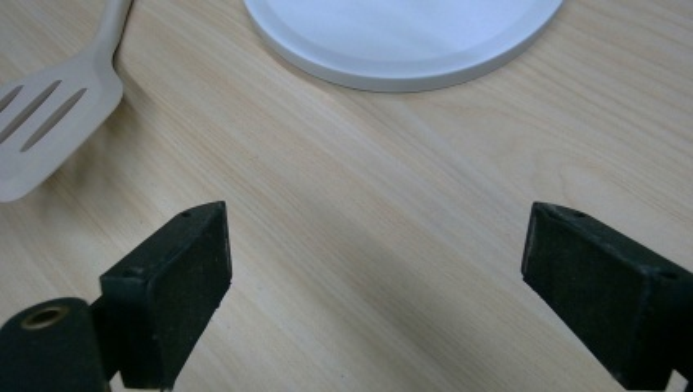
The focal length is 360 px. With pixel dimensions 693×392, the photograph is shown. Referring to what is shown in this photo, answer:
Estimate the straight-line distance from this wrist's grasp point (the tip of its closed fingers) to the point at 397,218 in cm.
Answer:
6.6

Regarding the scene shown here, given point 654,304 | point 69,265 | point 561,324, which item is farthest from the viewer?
point 69,265

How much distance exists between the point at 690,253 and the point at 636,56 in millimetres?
108

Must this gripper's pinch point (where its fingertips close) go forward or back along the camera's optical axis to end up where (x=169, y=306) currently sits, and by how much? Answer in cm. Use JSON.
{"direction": "back", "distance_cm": 4.5}

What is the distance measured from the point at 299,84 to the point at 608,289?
0.583ft

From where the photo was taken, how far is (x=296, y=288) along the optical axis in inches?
6.66

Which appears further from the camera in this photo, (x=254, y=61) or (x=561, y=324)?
(x=254, y=61)

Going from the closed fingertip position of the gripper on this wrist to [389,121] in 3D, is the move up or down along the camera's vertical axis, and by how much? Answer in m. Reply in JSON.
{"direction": "up", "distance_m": 0.047}

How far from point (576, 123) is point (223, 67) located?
0.20 meters

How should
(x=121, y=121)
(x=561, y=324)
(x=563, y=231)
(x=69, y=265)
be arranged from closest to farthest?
1. (x=563, y=231)
2. (x=561, y=324)
3. (x=69, y=265)
4. (x=121, y=121)

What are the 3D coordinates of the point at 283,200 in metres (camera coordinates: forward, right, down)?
(0.184, -0.032, 0.002)

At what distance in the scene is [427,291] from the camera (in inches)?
6.45

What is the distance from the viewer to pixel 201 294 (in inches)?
3.12

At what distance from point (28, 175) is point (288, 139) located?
0.384 feet

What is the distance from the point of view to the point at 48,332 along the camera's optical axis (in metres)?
0.05

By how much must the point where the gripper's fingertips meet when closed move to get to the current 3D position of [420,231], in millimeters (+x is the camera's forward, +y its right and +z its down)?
(61, 28, 11)

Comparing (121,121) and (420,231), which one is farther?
(121,121)

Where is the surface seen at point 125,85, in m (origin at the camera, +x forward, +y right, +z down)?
(0.217, -0.136, -0.068)

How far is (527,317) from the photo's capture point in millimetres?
157

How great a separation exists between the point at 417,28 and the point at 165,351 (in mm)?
195

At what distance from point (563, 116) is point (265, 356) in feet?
0.63

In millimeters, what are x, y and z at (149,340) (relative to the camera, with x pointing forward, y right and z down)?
(63, -35, 26)

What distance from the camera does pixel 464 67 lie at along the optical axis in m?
0.19

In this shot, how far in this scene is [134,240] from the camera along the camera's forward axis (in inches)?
7.23

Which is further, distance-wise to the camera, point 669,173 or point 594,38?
point 594,38

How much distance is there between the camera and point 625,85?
188 millimetres

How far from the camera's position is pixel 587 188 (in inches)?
6.78
